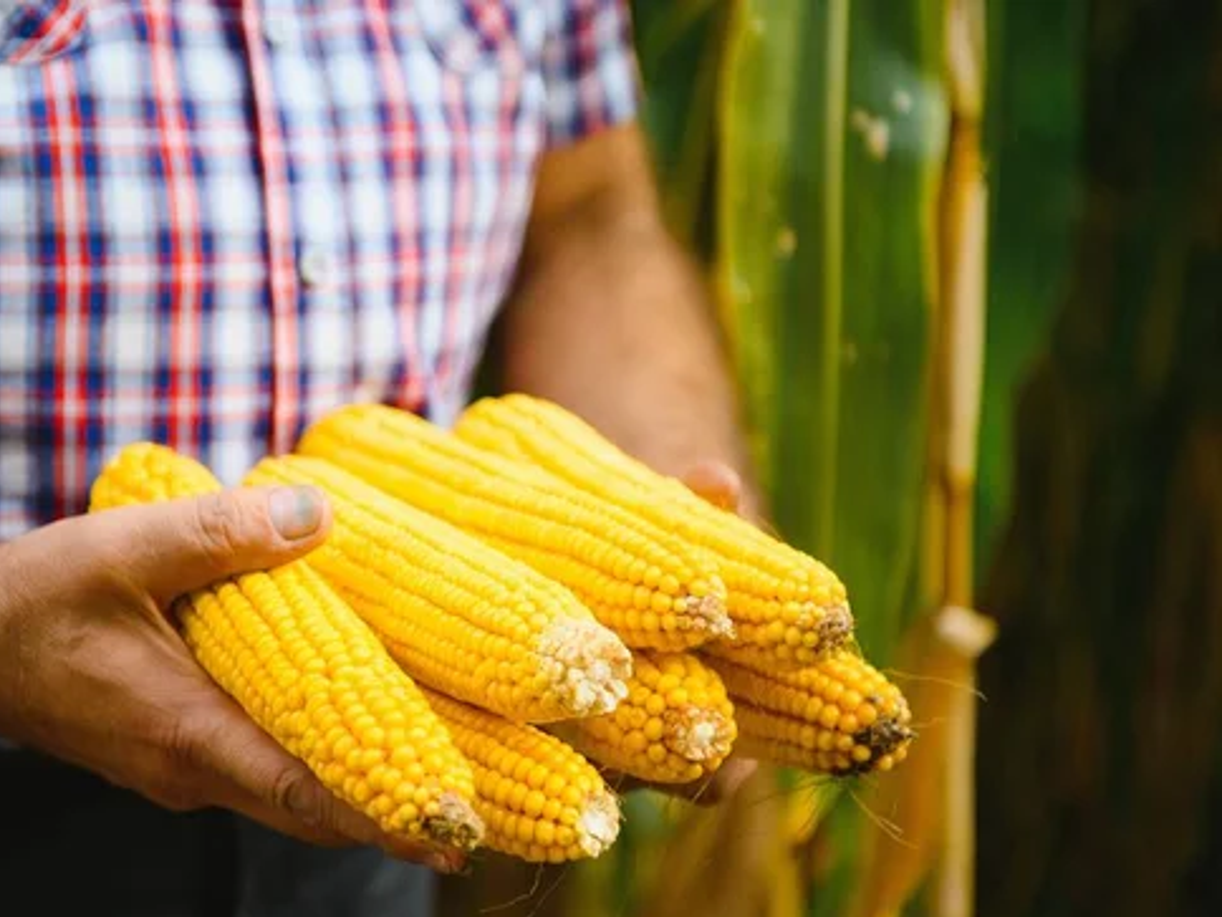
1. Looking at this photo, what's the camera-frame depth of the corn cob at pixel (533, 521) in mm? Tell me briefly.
It's roughly 889 mm from the lens.
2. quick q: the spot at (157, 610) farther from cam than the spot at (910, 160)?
No.
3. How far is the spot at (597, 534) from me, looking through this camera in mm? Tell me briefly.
It's 864 mm away.
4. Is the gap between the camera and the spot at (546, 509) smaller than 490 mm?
No.
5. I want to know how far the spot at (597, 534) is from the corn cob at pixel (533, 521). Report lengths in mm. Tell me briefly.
Somewhere around 34 mm.
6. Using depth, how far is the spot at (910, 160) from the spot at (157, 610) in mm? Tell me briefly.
The distance is about 529 mm.
